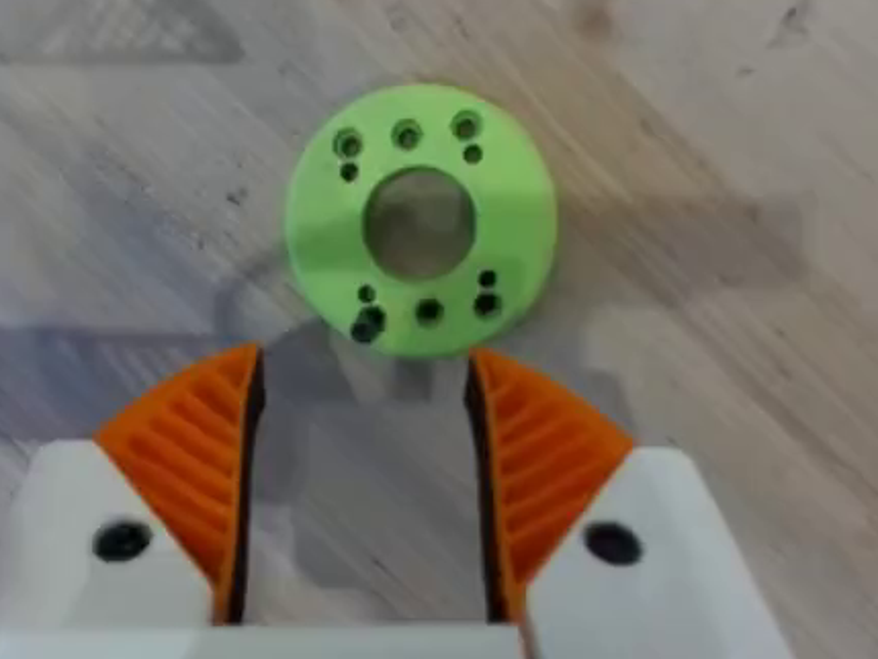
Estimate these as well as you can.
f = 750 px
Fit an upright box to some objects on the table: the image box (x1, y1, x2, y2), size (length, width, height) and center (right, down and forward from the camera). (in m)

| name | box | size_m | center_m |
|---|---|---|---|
| green plastic disc | [284, 84, 557, 358] | [0.085, 0.084, 0.021] | [-0.007, -0.035, 0.251] |

